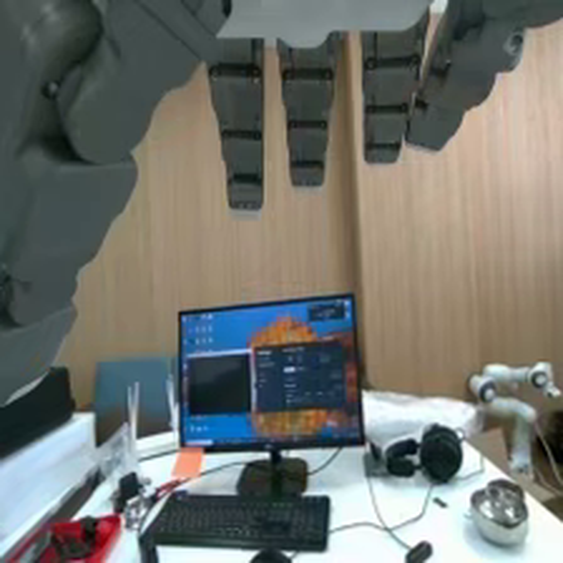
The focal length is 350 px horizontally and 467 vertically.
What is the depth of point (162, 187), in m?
2.67
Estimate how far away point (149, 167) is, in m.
2.67
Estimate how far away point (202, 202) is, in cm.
269.2
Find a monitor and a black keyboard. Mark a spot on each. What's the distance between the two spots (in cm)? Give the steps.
Monitor: pixel (275, 378), depth ≈ 102.0 cm
Black keyboard: pixel (242, 524), depth ≈ 82.7 cm
Difference across the image ≈ 23.7 cm
Depth difference = 102.0 − 82.7 = 19.3 cm
Total distance = √(difference across the image² + depth difference²) = √(23.7² + 19.3²) = 30.6 cm
